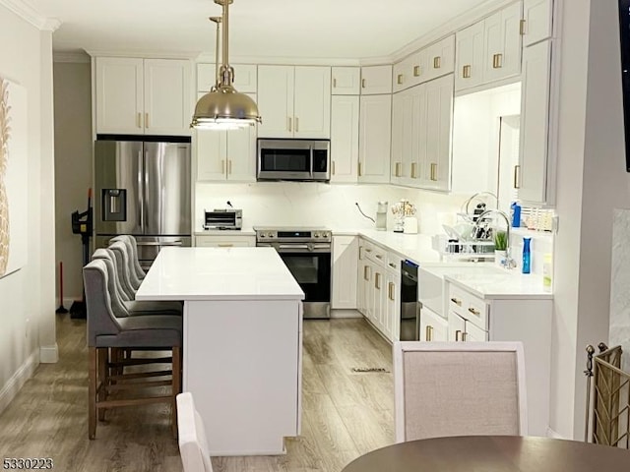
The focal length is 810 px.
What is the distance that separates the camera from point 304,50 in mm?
7730

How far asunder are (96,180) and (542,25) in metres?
4.78

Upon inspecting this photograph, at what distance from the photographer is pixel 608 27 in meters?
3.92

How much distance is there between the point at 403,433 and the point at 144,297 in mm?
1934

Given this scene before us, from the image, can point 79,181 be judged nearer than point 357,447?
No

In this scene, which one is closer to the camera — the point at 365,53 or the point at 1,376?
the point at 1,376

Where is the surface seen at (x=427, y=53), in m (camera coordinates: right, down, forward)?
(0.94, -1.53, 6.81)

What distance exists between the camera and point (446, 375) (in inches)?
106

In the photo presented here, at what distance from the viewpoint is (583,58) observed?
3.99 metres

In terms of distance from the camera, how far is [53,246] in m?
6.37

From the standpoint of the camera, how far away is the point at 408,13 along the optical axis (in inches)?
227

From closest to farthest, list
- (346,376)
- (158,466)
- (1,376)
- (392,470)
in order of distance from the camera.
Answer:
(392,470) → (158,466) → (1,376) → (346,376)

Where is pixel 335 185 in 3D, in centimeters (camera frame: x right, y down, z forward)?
(21, -54, 866)

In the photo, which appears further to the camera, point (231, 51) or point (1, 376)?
point (231, 51)

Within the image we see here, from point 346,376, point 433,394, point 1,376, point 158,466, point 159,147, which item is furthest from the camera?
point 159,147

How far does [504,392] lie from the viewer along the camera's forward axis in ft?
8.92

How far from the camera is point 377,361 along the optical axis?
6504 millimetres

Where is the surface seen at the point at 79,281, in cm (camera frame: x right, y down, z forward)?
(-247, 48, 851)

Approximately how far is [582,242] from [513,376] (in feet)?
5.03

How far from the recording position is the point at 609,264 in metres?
4.02

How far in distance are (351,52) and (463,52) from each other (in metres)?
2.10

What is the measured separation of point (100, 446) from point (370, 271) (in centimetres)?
382

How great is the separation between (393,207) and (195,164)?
2.05 meters
